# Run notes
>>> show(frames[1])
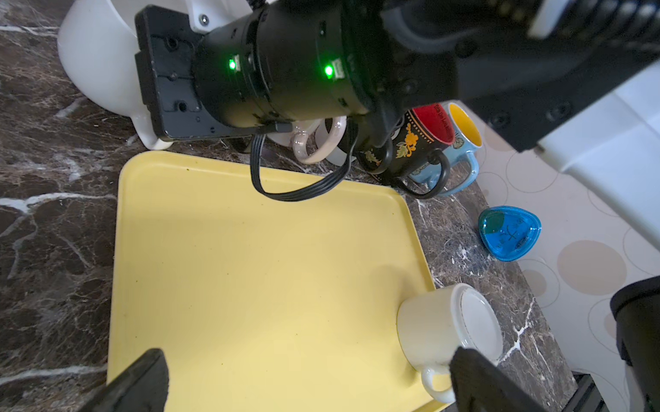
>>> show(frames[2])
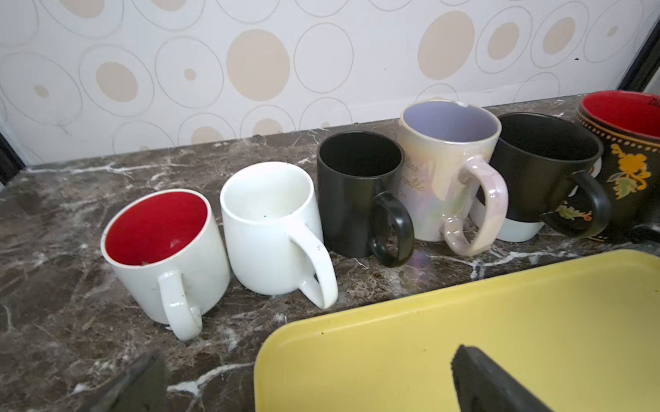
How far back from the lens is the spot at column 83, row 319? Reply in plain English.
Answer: From the lens, the spot at column 83, row 319 is about 25.2 centimeters away.
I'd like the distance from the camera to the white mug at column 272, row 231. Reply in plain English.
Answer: From where the picture was taken, the white mug at column 272, row 231 is about 22.2 centimeters away.
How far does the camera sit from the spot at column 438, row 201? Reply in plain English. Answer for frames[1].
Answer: The spot at column 438, row 201 has a depth from the camera of 56.7 centimeters.
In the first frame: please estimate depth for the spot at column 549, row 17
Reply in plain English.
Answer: The camera is separated from the spot at column 549, row 17 by 7.5 centimeters.
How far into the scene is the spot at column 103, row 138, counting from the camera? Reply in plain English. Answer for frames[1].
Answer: The range from the camera to the spot at column 103, row 138 is 24.4 centimeters.
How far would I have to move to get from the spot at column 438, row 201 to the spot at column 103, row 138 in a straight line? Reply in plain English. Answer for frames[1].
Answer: The real-world distance between the spot at column 438, row 201 and the spot at column 103, row 138 is approximately 52.2 centimeters.
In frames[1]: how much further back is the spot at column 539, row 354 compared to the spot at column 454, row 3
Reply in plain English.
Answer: The difference in camera distance, the spot at column 539, row 354 minus the spot at column 454, row 3, is 45.8 centimeters.
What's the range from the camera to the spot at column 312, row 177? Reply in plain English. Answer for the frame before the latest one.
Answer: Relative to the camera, the spot at column 312, row 177 sits at a depth of 37.1 centimeters.
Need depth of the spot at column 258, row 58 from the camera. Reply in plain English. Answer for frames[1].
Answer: The estimated depth of the spot at column 258, row 58 from the camera is 13.4 centimeters.
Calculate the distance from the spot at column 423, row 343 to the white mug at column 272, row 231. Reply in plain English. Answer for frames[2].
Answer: The vector from the spot at column 423, row 343 to the white mug at column 272, row 231 has a length of 14.7 centimeters.
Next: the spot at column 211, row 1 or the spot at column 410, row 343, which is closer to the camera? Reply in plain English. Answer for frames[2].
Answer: Between the spot at column 410, row 343 and the spot at column 211, row 1, the nearer to the camera turns out to be the spot at column 410, row 343.
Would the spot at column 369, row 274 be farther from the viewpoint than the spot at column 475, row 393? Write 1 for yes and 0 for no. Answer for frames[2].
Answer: 1
